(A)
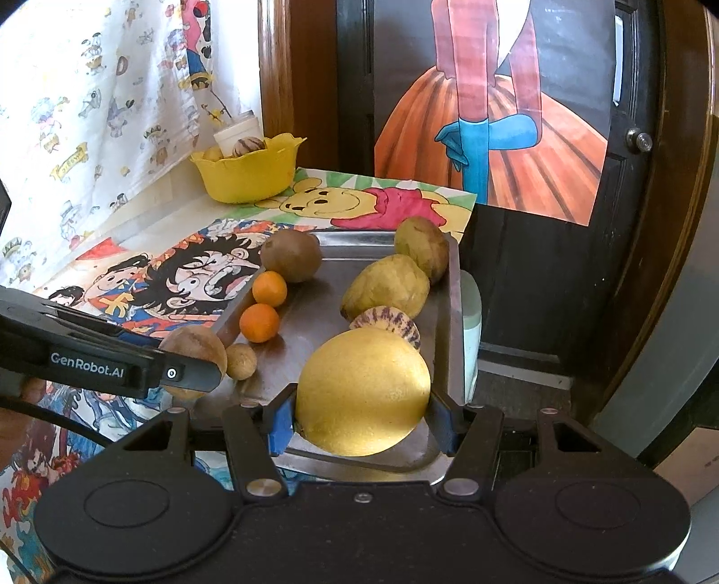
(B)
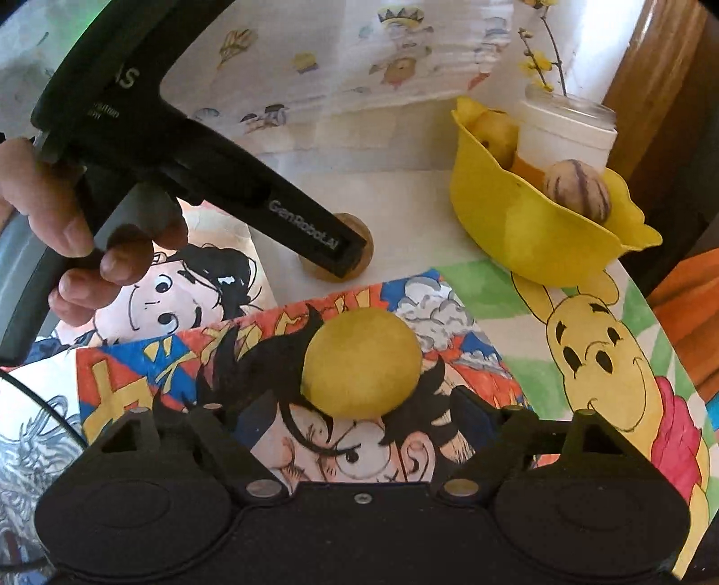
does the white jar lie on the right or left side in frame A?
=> left
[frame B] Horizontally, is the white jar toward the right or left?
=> right
